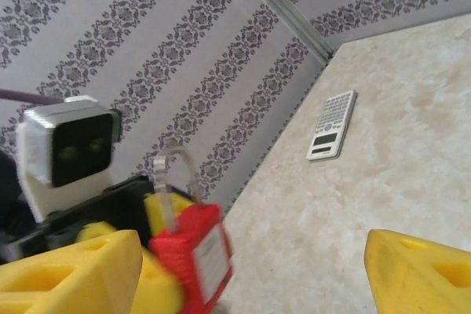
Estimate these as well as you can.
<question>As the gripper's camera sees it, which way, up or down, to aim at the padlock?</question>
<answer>Nudge it down.</answer>
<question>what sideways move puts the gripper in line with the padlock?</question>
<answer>2.8cm left, approximately.</answer>
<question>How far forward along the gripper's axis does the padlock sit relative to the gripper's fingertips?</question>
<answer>I'd say 3.7cm.</answer>
